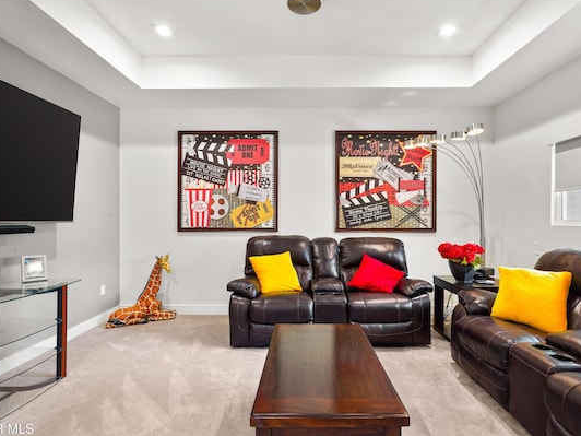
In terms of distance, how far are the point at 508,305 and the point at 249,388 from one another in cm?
196

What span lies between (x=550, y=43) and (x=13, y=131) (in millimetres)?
4172

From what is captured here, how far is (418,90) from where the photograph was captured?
3.67 metres

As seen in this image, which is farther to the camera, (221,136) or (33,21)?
(221,136)

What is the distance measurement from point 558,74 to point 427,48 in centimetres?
123

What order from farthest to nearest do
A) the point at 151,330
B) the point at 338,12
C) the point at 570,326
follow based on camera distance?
the point at 151,330
the point at 338,12
the point at 570,326

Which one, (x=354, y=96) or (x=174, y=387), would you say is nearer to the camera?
(x=174, y=387)

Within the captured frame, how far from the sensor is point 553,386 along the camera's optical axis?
1.52m

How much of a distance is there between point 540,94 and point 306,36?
2435mm

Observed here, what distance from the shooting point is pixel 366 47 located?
3.44 meters

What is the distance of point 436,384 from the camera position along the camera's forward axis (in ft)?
8.00

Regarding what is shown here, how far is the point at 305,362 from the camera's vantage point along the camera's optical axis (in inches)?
72.5

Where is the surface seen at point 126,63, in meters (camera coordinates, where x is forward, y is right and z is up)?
(3.43, -1.62, 1.52)

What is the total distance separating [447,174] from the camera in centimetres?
425

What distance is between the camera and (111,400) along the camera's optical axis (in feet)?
7.61

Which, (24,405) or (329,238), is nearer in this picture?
(24,405)

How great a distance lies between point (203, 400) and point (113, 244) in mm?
2692

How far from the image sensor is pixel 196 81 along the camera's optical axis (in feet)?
12.2

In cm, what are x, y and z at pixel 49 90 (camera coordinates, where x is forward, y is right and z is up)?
(324, -222, 118)

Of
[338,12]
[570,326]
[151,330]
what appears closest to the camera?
[570,326]

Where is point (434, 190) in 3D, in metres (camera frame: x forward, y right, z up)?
(4.23, 1.84, 0.35)

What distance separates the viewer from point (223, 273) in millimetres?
4363

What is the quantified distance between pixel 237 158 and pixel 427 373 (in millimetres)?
3128
